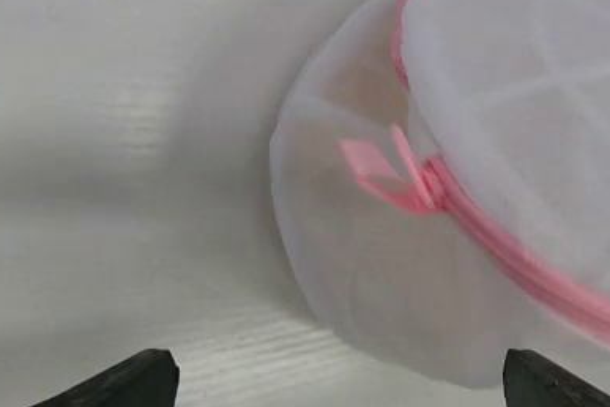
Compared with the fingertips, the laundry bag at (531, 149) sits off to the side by 48mm right.
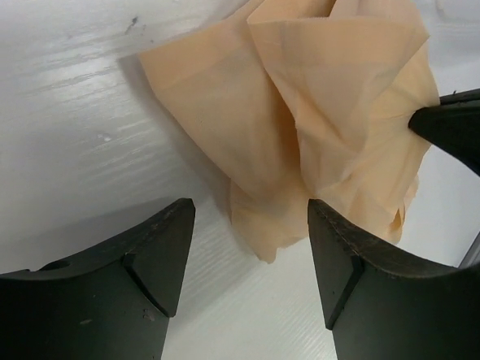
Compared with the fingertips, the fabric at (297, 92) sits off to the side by 20mm right.
